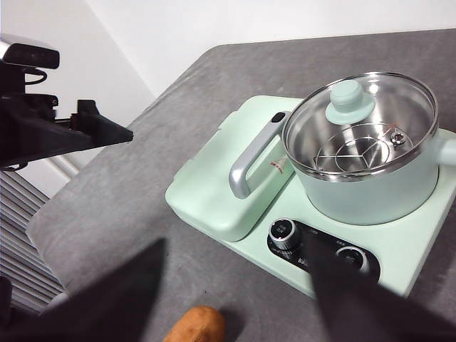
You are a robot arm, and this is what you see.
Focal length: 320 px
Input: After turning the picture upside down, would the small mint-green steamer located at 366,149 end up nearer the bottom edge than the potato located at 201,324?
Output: yes
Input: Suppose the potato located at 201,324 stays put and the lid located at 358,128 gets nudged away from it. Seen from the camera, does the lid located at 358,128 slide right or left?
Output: right
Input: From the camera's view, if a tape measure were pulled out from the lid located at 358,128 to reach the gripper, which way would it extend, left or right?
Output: left
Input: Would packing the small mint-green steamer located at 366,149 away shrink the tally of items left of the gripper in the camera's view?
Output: no
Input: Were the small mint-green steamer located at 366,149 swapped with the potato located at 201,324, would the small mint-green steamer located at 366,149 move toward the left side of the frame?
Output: yes
